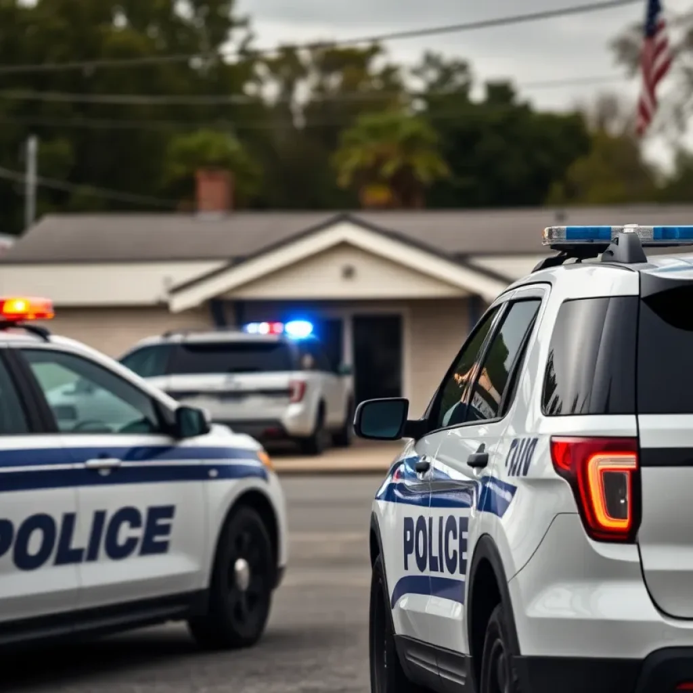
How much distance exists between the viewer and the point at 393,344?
34.4 m

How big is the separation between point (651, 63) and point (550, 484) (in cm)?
2598

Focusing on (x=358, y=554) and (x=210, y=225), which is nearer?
(x=358, y=554)

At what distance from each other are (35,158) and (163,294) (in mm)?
35277

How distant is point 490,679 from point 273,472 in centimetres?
519

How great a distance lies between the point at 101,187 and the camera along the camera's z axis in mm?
76438

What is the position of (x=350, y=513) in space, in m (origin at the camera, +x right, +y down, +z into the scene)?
(0.04, 1.64, 18.38)

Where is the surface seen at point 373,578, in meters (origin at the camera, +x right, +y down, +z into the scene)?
(0.11, 0.93, 7.55)

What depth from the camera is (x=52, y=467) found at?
851 centimetres

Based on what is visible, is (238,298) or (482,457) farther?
(238,298)

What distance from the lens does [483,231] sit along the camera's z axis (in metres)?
37.4

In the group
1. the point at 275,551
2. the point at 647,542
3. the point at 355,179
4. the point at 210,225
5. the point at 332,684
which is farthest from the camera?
the point at 355,179

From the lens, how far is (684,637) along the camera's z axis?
4770 mm

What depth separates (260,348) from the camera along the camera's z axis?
2522 centimetres

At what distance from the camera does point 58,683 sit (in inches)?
349

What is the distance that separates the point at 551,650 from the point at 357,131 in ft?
214

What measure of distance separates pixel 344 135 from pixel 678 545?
73591 millimetres

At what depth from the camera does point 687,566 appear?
4.79 meters

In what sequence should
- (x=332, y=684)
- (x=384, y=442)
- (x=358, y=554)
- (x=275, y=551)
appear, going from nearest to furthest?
(x=332, y=684), (x=275, y=551), (x=358, y=554), (x=384, y=442)

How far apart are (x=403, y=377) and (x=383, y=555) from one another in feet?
88.8

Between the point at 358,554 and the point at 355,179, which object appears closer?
the point at 358,554

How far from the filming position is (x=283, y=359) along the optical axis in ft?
83.5

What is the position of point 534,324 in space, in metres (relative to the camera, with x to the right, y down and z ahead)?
(0.56, -0.07, 5.57)
